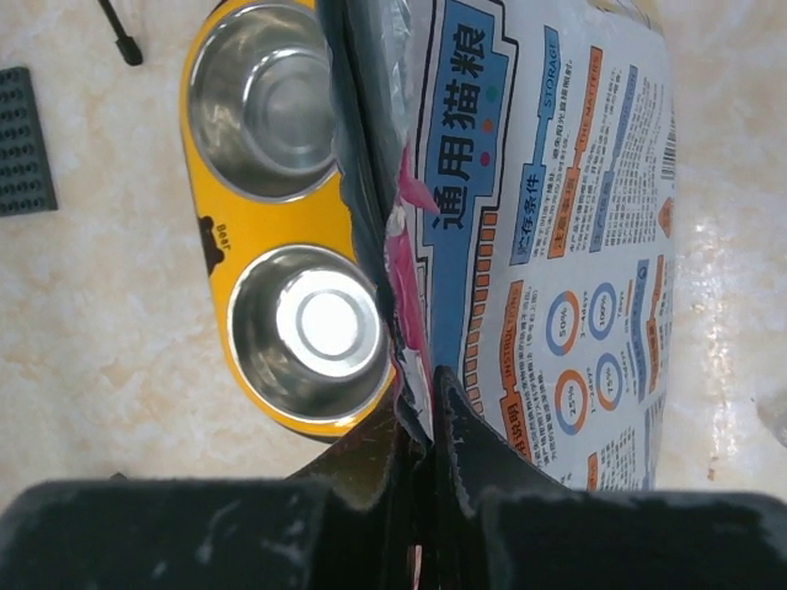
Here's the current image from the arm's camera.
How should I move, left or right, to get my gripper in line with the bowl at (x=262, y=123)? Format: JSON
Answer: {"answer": "left"}
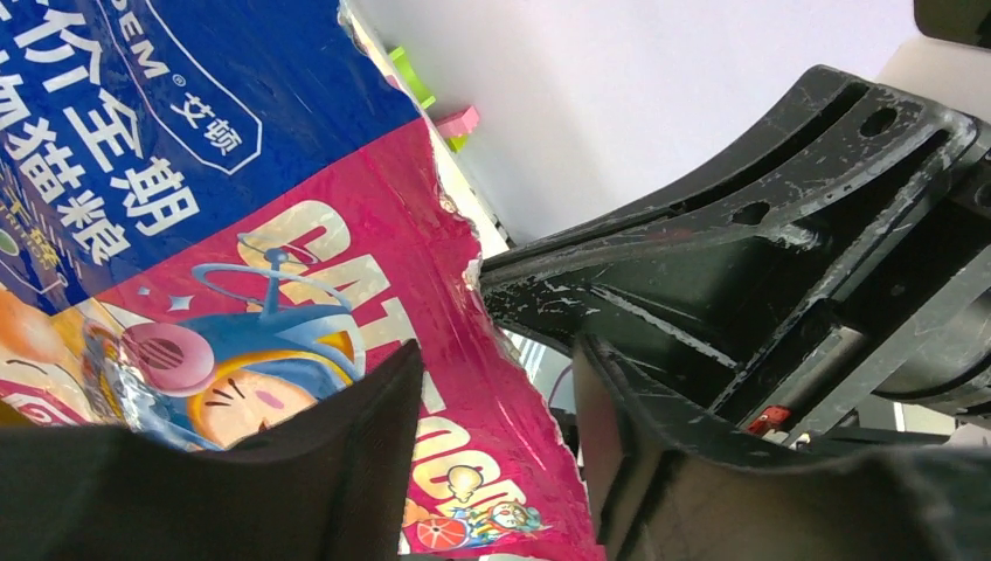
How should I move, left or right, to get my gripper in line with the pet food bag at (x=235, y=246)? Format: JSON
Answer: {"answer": "left"}
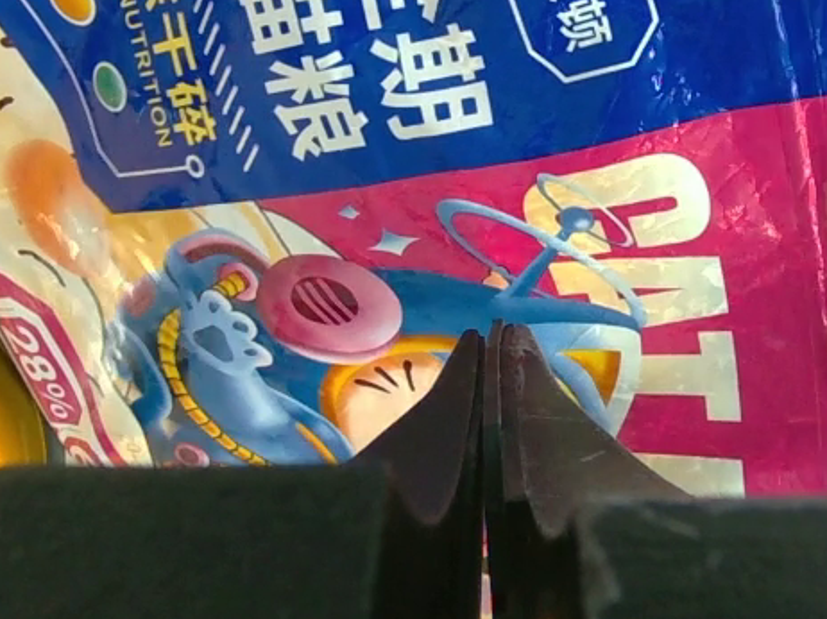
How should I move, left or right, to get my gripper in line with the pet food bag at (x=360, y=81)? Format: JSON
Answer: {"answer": "left"}
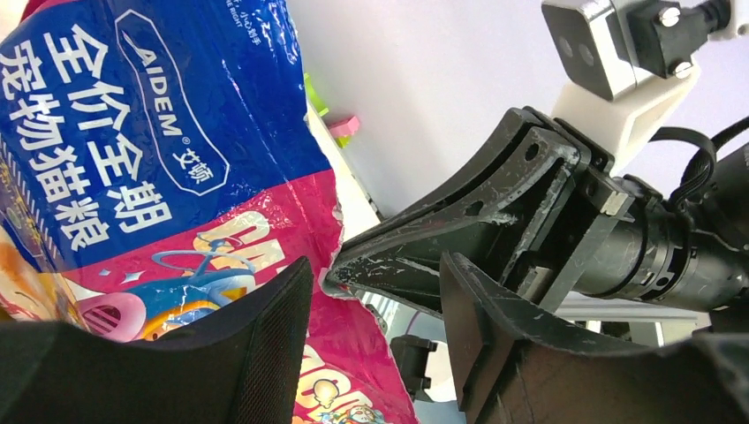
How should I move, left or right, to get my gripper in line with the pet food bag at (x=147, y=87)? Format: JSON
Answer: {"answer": "left"}
